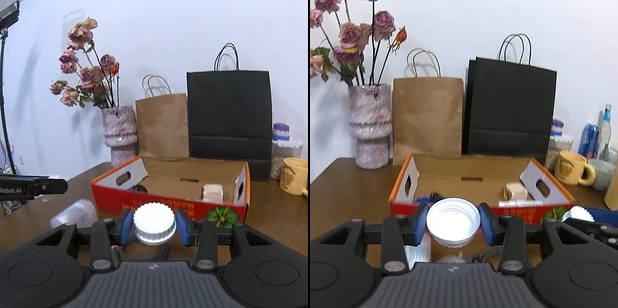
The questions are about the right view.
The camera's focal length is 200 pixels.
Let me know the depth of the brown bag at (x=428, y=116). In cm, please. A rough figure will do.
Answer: 56
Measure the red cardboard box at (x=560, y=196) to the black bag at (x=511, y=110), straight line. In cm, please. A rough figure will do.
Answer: 27
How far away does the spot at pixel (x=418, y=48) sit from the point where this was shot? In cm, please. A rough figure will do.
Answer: 55
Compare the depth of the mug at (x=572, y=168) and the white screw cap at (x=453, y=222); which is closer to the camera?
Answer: white screw cap
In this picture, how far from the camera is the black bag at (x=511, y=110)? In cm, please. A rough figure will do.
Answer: 54
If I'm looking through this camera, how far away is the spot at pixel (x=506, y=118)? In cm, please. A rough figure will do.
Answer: 55
